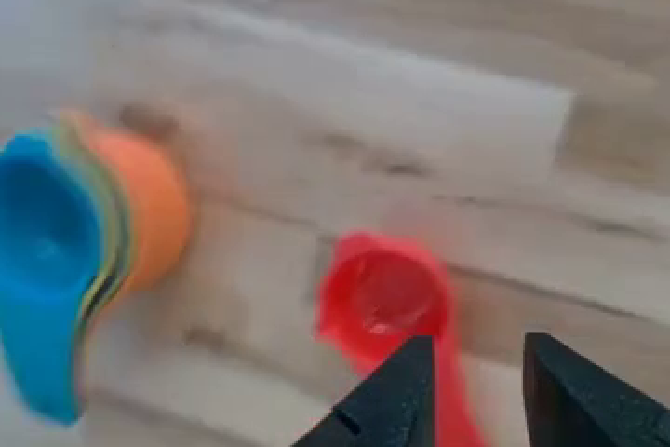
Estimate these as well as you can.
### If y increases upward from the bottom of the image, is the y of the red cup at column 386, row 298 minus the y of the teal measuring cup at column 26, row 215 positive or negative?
negative

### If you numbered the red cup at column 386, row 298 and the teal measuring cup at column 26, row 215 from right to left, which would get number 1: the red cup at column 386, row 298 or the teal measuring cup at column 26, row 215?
the red cup

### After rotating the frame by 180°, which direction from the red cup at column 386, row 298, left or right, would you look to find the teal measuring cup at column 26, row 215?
right

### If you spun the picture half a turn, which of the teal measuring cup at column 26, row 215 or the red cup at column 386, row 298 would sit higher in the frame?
the red cup

